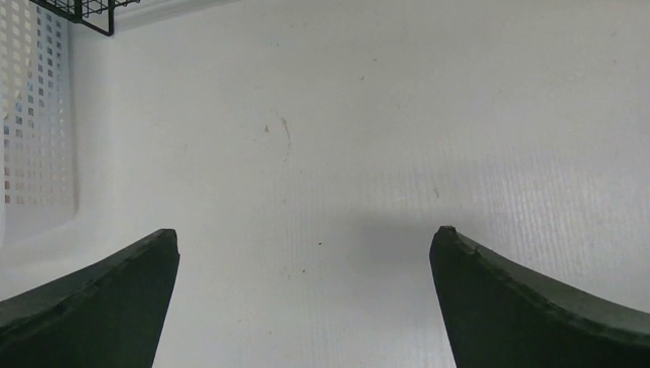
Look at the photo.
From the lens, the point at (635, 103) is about 28.6 centimeters away.
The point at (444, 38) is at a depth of 32.0 centimeters.
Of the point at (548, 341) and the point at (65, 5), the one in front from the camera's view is the point at (548, 341).
